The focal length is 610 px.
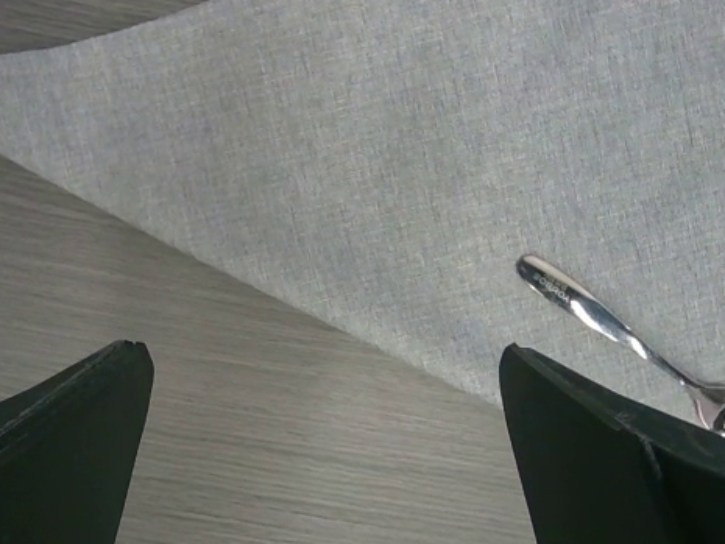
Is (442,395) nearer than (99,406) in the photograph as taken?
No

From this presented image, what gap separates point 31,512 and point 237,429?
0.213 metres

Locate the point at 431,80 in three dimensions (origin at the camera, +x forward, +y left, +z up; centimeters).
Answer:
(27.6, -3.0, 8.6)

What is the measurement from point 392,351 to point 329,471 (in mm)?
68

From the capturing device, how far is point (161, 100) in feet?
0.895

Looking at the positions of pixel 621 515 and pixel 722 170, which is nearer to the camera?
pixel 621 515

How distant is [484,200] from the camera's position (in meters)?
0.283

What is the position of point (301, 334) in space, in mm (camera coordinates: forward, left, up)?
(292, 29, -30)

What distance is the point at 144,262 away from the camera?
11.25 inches

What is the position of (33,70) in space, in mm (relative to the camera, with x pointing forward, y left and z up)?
(258, 142, 87)

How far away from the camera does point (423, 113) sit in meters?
0.278

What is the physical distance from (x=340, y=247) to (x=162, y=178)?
8.6 centimetres

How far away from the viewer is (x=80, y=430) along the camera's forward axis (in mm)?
105

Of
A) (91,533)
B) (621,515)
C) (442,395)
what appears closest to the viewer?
(621,515)

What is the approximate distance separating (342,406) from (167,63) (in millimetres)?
178

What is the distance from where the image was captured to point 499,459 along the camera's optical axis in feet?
0.987

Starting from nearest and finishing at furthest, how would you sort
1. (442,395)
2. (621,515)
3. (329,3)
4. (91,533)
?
(621,515) < (91,533) < (329,3) < (442,395)

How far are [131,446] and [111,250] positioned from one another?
0.172m

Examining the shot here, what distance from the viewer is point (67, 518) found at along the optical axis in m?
0.100

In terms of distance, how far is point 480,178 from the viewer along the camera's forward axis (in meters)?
0.282

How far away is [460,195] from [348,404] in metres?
0.112

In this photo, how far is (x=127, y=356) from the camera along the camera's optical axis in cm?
13.0

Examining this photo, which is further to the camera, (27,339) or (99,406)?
(27,339)
